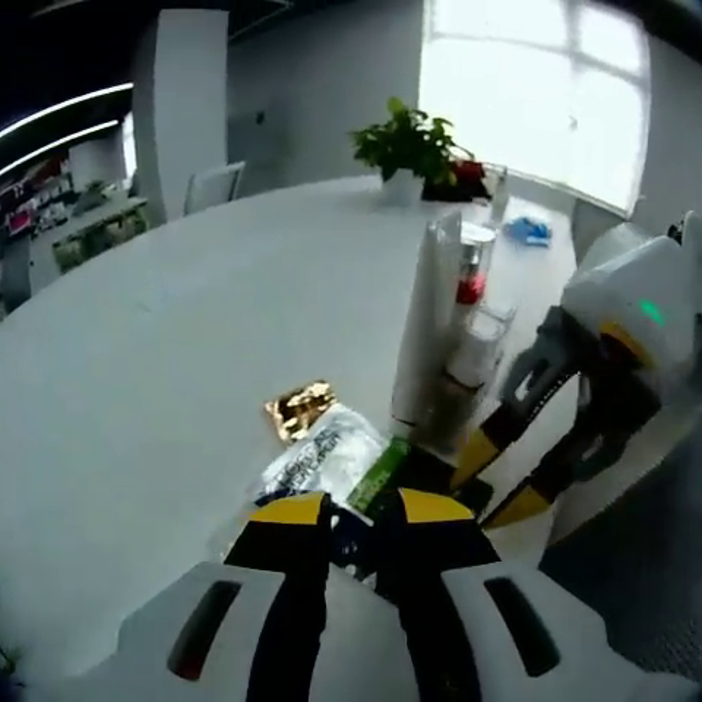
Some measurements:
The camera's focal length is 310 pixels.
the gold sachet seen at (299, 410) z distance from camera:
27.7 cm
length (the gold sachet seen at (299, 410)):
6.4 cm
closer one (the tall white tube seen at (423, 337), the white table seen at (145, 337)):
The tall white tube
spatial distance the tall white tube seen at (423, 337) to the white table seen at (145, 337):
37.7 cm
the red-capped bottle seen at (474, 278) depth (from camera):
20.1 cm
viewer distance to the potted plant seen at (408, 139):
79.9 cm
